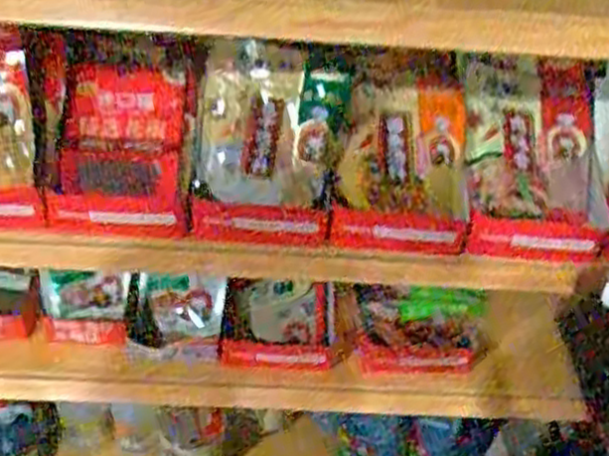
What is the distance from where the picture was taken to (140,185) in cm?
91.2

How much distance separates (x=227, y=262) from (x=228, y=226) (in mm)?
59

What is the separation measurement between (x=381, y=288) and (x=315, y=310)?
12.2cm

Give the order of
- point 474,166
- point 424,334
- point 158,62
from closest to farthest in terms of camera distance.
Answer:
point 158,62 < point 474,166 < point 424,334

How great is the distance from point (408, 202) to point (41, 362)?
0.532 metres

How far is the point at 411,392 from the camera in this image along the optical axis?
1.096m

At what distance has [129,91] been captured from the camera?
90.2cm

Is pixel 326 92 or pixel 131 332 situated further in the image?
pixel 131 332

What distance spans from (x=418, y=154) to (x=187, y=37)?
0.311m

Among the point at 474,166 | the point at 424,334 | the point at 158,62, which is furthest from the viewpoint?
the point at 424,334

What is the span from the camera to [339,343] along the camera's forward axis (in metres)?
1.026

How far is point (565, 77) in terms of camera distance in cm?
97.5

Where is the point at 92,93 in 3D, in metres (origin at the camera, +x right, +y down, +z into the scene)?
(-0.248, -0.157, 0.891)

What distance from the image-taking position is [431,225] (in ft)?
2.935

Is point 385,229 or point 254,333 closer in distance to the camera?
point 385,229

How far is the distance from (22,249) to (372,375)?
19.70 inches

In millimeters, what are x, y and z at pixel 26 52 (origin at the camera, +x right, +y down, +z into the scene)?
(-297, -187, 808)

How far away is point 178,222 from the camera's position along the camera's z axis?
2.939ft

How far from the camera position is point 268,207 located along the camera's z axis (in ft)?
2.880

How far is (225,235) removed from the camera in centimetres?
88.6

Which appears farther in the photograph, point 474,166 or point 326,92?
point 474,166

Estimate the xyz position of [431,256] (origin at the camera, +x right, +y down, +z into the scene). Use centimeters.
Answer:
(14.6, 3.3, 88.7)

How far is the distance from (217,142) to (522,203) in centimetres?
37.2
